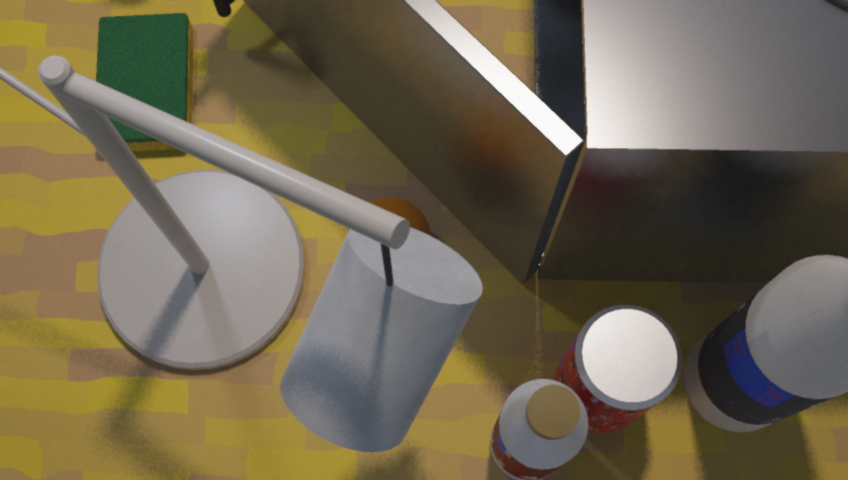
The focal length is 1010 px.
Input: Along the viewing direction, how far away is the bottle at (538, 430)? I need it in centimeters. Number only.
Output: 56.9
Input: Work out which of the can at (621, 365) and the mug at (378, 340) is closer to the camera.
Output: mug
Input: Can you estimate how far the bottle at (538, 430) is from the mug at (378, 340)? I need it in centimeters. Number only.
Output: 14.7
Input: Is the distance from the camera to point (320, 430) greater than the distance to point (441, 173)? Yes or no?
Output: no
